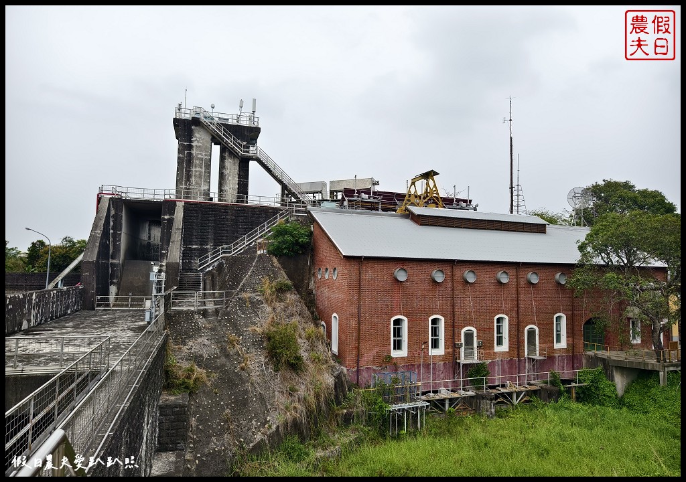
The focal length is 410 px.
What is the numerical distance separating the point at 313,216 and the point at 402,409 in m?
11.3

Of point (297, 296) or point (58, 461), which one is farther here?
point (297, 296)

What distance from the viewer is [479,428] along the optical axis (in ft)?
56.6

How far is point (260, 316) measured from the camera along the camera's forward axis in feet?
59.6

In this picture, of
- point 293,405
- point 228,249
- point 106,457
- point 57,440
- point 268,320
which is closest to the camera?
point 57,440

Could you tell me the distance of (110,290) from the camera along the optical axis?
24.9 meters

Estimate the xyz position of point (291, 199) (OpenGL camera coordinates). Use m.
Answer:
(-4.10, 3.35, -32.72)

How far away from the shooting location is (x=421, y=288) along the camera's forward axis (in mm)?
19781

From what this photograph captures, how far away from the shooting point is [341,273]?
758 inches

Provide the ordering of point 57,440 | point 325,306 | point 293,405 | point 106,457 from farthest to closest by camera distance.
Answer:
point 325,306 > point 293,405 > point 106,457 > point 57,440

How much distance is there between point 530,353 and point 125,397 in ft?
64.6

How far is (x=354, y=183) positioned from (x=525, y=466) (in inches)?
1026

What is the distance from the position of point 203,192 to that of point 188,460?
23393mm

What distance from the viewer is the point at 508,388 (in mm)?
20031

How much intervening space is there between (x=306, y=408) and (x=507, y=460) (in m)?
7.46

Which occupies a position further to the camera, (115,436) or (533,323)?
(533,323)

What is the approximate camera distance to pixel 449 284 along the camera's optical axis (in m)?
20.4

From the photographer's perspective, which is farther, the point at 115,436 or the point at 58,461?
the point at 115,436

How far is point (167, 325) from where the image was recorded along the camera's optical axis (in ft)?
53.2

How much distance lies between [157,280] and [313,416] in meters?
9.23

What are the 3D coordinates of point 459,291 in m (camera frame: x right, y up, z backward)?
(5.85, -2.55, -20.56)

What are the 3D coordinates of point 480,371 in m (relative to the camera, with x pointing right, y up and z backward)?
(6.74, -6.41, -20.00)

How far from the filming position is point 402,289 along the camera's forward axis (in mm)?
19391
